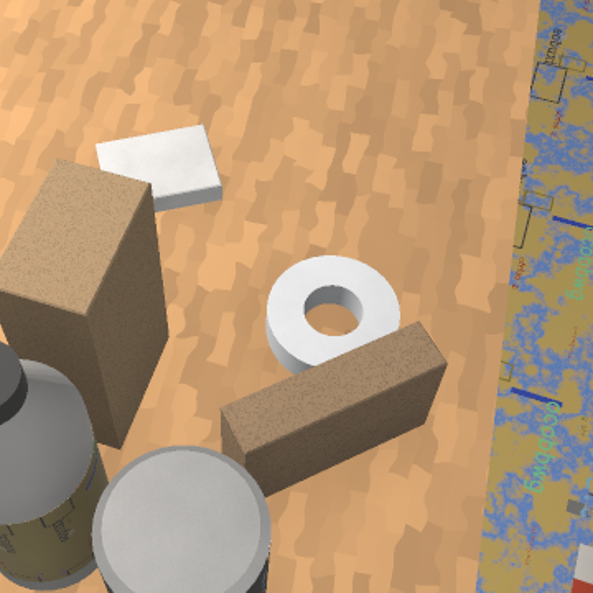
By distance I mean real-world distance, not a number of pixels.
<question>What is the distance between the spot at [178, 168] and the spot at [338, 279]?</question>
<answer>approximately 12.1 cm</answer>
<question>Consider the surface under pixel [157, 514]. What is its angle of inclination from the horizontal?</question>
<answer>approximately 0 deg</answer>
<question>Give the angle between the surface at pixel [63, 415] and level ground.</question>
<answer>approximately 58 deg</answer>
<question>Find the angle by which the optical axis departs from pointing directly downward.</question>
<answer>approximately 32 deg</answer>
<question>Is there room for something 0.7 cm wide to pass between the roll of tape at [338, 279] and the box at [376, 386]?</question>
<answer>yes</answer>
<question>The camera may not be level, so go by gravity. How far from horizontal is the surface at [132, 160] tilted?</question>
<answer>approximately 0 deg</answer>
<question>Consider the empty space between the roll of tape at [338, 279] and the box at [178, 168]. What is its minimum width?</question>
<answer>approximately 7.2 cm</answer>
